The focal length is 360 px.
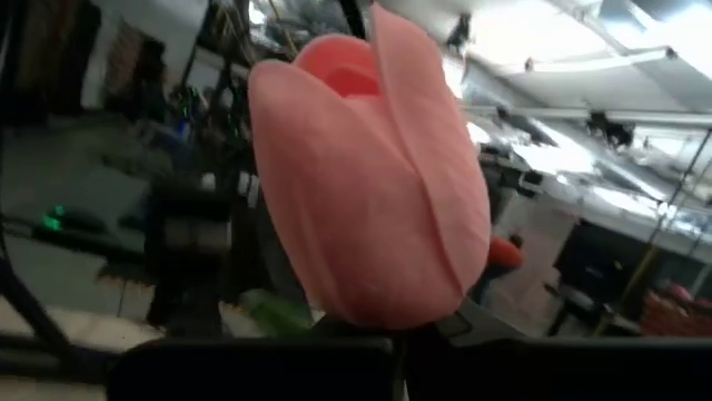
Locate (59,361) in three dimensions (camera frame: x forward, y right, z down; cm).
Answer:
(57.9, -48.5, 25.7)

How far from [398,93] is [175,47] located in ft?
17.735

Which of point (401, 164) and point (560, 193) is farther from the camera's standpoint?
point (560, 193)

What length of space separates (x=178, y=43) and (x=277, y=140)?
5393mm

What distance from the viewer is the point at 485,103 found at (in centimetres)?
472.0

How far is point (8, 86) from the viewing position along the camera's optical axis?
3306mm

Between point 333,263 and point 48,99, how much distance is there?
17.379 feet

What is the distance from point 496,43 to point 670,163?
2.322 metres

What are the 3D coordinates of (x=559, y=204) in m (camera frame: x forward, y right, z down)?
(4.928, 2.735, 0.032)

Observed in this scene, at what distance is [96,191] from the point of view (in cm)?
110.1

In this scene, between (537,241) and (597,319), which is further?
(537,241)

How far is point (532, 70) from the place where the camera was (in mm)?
4143

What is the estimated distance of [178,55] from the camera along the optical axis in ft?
14.995

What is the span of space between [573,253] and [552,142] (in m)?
2.910

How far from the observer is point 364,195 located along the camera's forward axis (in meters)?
0.070

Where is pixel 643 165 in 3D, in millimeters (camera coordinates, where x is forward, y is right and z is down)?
(4226, 3355, -432)

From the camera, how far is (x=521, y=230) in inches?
201.47

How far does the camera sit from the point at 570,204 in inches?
191.14

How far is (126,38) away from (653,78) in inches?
225.18

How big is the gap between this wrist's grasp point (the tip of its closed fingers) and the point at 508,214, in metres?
5.581

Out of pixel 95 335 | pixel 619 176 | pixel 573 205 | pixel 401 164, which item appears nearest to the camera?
pixel 401 164

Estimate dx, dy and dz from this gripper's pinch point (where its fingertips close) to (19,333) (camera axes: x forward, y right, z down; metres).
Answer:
(0.492, -0.580, 0.202)

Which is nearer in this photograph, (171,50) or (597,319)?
(597,319)

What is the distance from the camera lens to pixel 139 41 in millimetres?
4441

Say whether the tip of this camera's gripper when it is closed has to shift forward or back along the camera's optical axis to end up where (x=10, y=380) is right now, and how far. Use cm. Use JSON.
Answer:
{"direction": "forward", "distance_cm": 43.1}

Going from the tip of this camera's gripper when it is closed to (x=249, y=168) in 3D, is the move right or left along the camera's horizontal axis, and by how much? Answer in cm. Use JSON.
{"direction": "left", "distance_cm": 18.5}

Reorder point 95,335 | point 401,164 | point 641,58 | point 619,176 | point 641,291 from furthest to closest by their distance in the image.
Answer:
1. point 619,176
2. point 641,58
3. point 641,291
4. point 95,335
5. point 401,164
